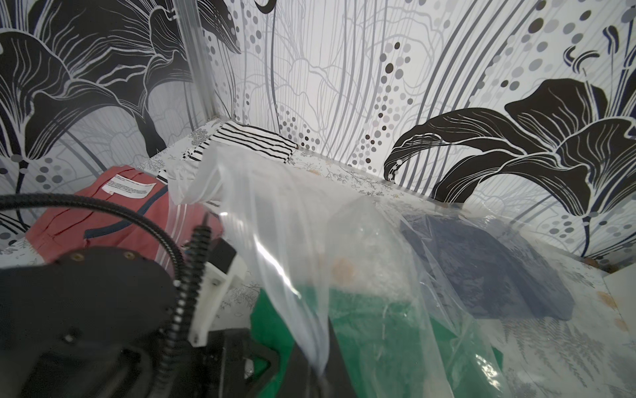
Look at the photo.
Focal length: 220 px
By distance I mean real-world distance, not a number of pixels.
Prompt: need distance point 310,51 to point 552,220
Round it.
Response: 59 cm.

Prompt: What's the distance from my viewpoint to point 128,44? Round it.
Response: 44 cm.

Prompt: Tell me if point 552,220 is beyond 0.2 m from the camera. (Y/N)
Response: Y.

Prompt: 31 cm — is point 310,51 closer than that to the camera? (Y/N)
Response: N.

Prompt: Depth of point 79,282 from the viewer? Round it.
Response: 10 cm.

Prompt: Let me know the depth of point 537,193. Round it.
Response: 44 cm.

